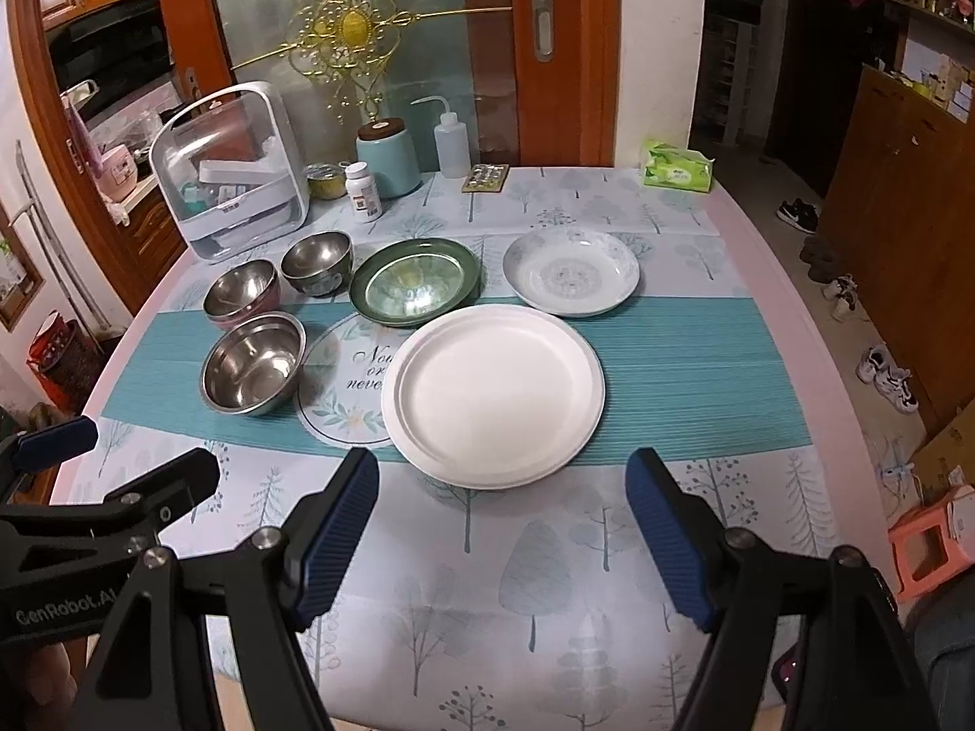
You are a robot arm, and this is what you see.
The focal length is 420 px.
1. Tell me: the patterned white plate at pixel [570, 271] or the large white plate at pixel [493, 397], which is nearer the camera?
large white plate
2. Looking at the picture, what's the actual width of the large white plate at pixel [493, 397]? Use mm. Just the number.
224
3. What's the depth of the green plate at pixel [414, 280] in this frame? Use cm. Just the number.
54.9
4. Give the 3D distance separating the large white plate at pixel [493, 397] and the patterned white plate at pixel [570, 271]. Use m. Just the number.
0.211
